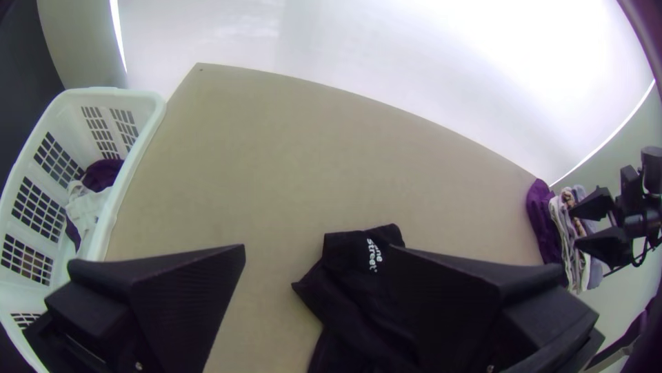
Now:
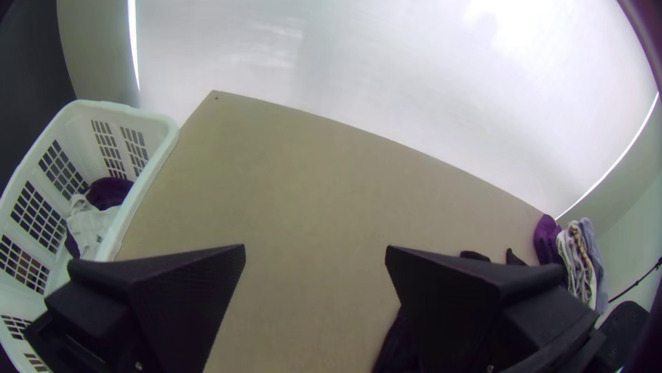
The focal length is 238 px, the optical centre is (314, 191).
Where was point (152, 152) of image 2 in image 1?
[140, 130]
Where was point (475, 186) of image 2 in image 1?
[466, 150]
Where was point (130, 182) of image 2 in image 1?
[122, 162]
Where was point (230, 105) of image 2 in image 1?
[216, 76]
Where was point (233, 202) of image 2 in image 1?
[221, 170]
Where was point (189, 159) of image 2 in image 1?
[177, 132]
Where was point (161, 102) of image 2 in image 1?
[149, 80]
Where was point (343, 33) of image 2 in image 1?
out of view
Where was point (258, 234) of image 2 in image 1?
[246, 199]
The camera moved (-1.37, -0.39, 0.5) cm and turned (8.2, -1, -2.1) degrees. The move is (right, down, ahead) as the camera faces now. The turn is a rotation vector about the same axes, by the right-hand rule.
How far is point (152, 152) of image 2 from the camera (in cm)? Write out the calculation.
Same point in image 1: (140, 130)
Lens distortion: too large to triangulate
Depth by eye ≈ 39.2 cm
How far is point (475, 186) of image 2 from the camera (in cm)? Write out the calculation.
Same point in image 1: (466, 150)
Lens distortion: too large to triangulate
Depth by eye ≈ 47.8 cm
